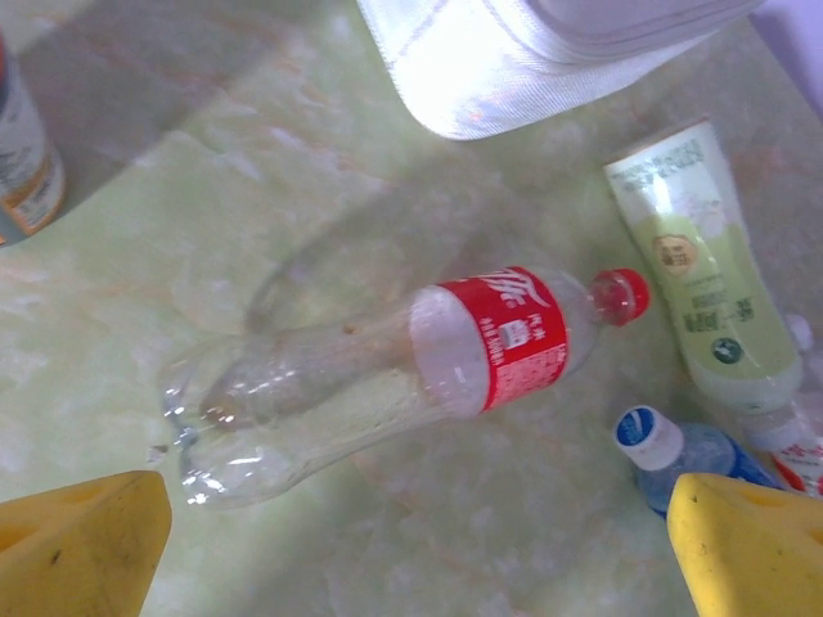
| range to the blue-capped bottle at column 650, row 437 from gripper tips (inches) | 8.6 |
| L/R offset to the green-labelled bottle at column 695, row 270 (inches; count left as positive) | -6.5 |
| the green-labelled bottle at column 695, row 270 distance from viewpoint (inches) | 11.8 |
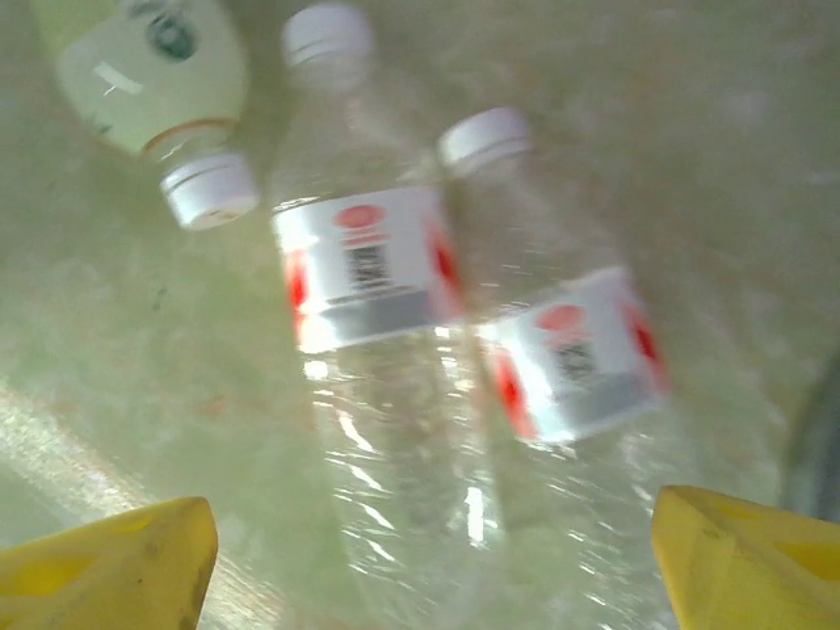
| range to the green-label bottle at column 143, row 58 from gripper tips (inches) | 6.5 |
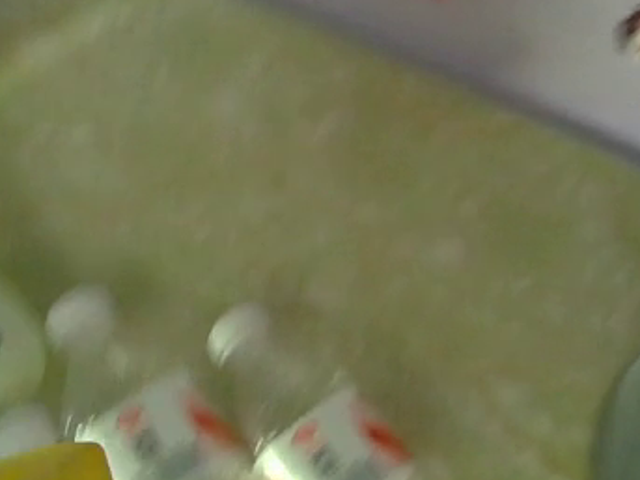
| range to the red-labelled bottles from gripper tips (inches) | 10.3 |
